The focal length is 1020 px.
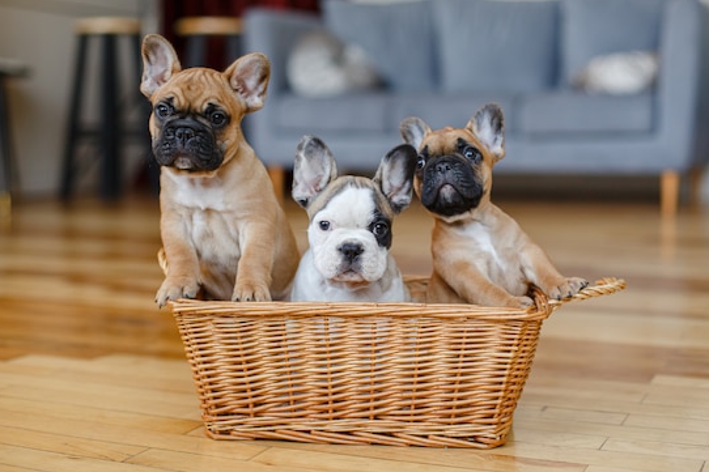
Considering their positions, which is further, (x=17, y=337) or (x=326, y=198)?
(x=17, y=337)

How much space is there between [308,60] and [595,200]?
66.0 inches

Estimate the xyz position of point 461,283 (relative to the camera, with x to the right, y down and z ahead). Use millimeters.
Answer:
(167, 74, 1596)

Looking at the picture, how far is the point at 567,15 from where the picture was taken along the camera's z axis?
5152 mm

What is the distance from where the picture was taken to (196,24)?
17.7ft

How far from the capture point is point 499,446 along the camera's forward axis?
144 centimetres

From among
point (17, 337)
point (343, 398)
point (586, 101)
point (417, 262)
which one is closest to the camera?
point (343, 398)

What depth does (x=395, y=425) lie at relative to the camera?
1.43 metres

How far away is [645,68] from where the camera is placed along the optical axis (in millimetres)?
4580

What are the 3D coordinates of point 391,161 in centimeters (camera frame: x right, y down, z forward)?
(6, -11, 150)

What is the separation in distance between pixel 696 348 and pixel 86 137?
14.1 ft

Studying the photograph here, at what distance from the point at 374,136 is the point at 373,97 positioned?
0.19 meters

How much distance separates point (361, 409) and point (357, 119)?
3.51 meters

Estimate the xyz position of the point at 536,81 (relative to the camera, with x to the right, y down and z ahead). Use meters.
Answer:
(0.94, -0.80, 5.25)

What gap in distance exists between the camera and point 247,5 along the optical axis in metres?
6.13

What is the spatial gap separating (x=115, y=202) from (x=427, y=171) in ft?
13.1

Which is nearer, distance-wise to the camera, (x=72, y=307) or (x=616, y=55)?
(x=72, y=307)

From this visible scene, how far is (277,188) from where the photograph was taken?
491 cm

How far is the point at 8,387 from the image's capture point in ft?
5.82

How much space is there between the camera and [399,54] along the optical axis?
5.43 meters

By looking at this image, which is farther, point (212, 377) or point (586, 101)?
point (586, 101)

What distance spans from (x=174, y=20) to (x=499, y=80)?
218 centimetres

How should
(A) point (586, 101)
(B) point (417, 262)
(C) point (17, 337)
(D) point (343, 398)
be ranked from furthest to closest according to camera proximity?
(A) point (586, 101)
(B) point (417, 262)
(C) point (17, 337)
(D) point (343, 398)
